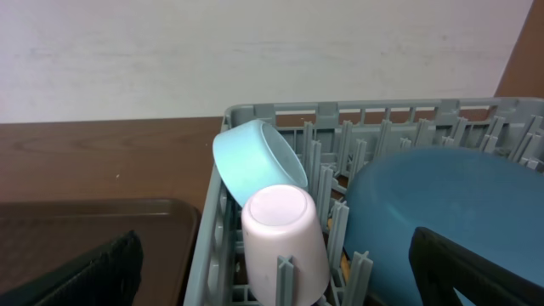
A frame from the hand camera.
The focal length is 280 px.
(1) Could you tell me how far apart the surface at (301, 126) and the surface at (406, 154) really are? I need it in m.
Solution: 0.180 metres
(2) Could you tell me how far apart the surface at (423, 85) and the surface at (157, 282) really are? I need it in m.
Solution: 0.625 metres
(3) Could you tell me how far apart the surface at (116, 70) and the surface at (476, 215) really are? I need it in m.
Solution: 0.615 metres
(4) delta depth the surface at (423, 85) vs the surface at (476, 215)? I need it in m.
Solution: 0.403 metres
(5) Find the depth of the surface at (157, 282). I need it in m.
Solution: 0.267 metres
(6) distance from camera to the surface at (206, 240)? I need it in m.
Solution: 0.189 metres
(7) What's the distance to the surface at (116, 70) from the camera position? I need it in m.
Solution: 0.551 metres
